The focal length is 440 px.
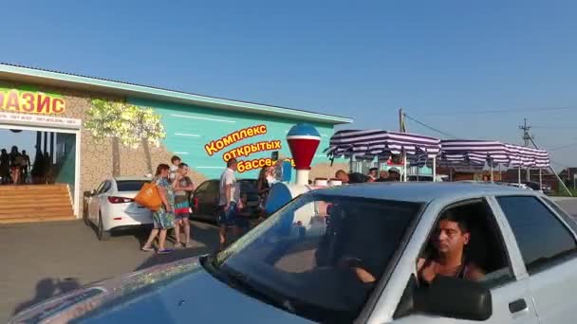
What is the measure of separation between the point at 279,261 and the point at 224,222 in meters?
5.86

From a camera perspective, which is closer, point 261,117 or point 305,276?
point 305,276

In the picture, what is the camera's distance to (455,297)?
1.92 m

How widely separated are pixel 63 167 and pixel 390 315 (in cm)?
1566

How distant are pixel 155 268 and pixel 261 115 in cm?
1604

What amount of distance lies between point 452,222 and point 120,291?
1.89m

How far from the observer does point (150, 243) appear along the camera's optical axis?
8633mm

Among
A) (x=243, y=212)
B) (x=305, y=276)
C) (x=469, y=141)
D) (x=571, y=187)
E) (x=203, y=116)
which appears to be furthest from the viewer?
(x=571, y=187)

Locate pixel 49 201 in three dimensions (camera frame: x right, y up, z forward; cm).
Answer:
(-735, -121, 1364)

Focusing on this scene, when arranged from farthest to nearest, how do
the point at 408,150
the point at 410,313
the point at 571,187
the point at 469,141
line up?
the point at 571,187
the point at 469,141
the point at 408,150
the point at 410,313

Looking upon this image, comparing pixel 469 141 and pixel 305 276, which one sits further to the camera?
pixel 469 141

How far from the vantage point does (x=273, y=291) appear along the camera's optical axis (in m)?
2.25

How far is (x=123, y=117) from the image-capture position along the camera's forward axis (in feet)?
48.7

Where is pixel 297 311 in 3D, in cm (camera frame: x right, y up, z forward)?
(4, -68, 201)

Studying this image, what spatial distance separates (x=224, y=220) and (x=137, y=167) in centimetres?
778

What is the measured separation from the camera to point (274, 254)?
2.80 m

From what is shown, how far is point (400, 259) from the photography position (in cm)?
206

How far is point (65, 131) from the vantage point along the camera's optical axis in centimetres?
1379

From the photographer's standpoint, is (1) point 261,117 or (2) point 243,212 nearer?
(2) point 243,212

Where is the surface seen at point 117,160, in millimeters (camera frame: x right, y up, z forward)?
(-5682, 47, 14688)

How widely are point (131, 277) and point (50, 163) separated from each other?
1627 cm

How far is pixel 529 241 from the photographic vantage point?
108 inches

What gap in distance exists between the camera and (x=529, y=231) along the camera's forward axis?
9.21ft
